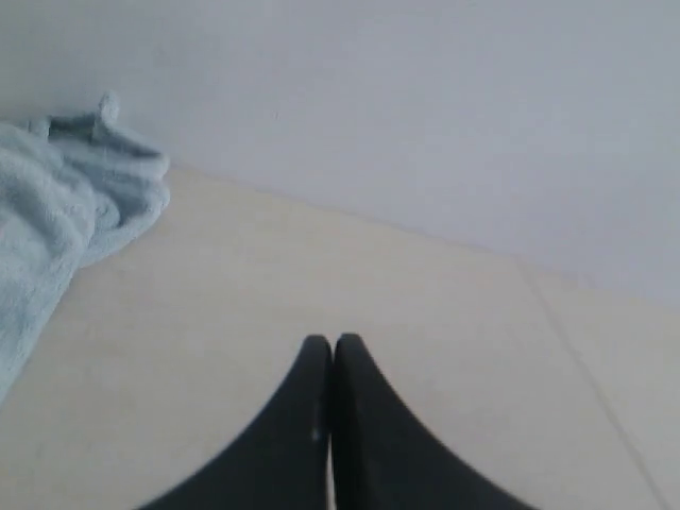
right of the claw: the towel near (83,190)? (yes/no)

No

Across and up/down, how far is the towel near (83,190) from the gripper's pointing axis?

Left: 22.4 centimeters; down: 5.9 centimeters

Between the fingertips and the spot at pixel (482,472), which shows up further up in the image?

The fingertips

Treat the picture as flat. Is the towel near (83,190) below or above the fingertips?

Above

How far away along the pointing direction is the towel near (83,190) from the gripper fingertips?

35.9 centimeters

